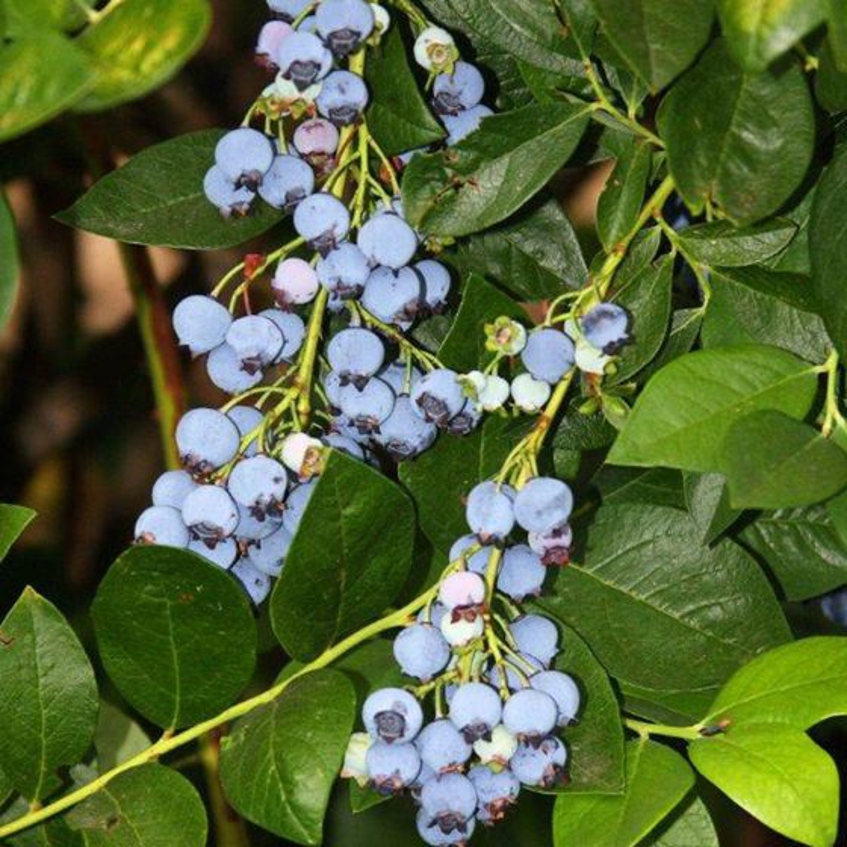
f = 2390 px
<question>how wide would u say the blueberry cluster near (x=478, y=673) is</question>
<answer>41 mm</answer>
<question>How wide do my fingers need to spread to hold the ripe blue blueberry near (x=206, y=440)?</question>
<answer>14 mm</answer>
<question>Set the gripper width for the green leaf near (x=666, y=601): how wide is it?</question>
<answer>39 mm</answer>
<question>What is the distance between the camera and the ripe blue blueberry near (x=206, y=440)?</question>
<answer>522 mm</answer>
